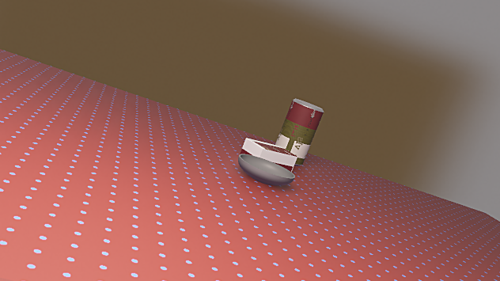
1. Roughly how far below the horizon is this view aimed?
9 deg
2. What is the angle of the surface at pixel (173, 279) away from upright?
90 deg
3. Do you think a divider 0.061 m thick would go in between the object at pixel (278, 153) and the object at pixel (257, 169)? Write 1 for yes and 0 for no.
0
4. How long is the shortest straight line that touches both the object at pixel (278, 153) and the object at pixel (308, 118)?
0.045 m
